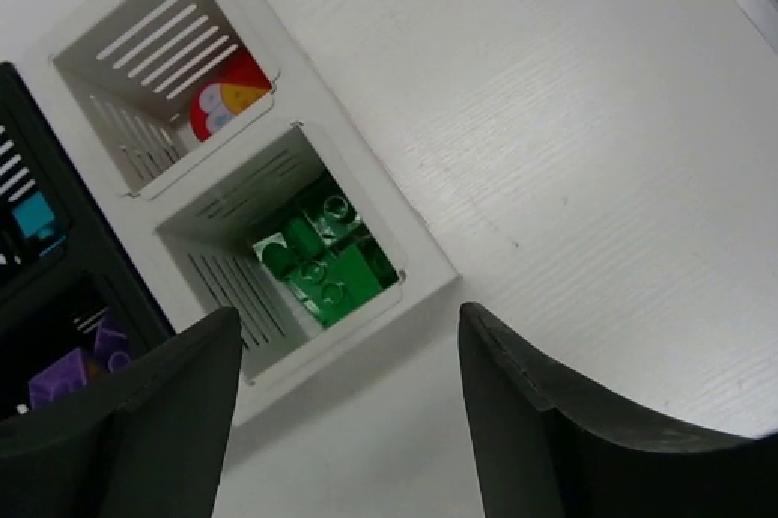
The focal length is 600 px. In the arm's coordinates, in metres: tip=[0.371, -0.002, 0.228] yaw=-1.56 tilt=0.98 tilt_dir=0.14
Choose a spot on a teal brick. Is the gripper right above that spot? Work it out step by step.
Teal brick: pixel (36, 219)
Going straight down, the gripper lands at: (394, 310)
Error right in the picture ≈ -0.215 m
Error up in the picture ≈ 0.050 m
Picture right, in the arm's axes = (cos(yaw), sin(yaw)) = (cos(-1.56), sin(-1.56)) = (0.011, -1.000)
Picture up, in the arm's axes = (-sin(yaw), cos(yaw)) = (1.000, 0.011)
Move = error right * picture right + error up * picture up = -0.215 * (0.011, -1.000) + 0.050 * (1.000, 0.011) = (0.048, 0.216) m
Goal = tip + move = (0.371, -0.002) + (0.048, 0.216) = (0.419, 0.214) m
Distance to move = sqrt(0.048^2 + 0.216^2) = 0.221 m
Lined up (within 0.02 m)? 0.221 >= 0.02, so no
